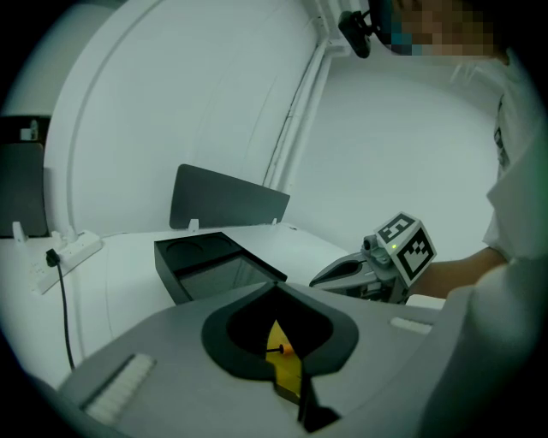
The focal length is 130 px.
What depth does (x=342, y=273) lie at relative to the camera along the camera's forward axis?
21.1cm

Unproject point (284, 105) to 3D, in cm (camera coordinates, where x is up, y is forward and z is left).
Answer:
(79.9, 74.1, -7.0)

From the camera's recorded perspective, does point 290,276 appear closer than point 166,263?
No

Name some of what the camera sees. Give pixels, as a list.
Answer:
- screwdriver (279, 348)

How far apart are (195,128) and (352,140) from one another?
1.11m

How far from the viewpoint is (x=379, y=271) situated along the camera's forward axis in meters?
0.14

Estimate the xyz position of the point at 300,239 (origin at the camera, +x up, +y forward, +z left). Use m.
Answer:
(-0.141, 0.860, -0.172)

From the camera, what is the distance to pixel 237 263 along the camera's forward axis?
0.30 m

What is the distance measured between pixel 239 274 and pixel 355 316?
0.871 feet

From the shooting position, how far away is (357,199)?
90.8 centimetres

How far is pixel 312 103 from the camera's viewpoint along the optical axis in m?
0.90

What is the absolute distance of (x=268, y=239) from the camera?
26.28 inches

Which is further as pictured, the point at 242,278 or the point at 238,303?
the point at 242,278

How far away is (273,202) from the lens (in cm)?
84.8

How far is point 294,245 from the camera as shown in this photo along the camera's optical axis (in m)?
0.71

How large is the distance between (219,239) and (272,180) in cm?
61.1

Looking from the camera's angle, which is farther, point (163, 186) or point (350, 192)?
point (350, 192)

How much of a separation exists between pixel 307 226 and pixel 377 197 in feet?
2.01
